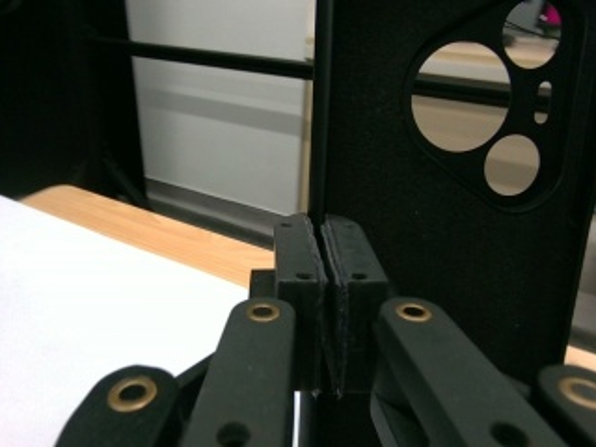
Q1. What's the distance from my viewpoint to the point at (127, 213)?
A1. 55.4 cm.

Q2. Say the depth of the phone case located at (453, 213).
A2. 10.7 cm.

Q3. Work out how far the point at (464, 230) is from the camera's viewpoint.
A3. 10.8 cm.

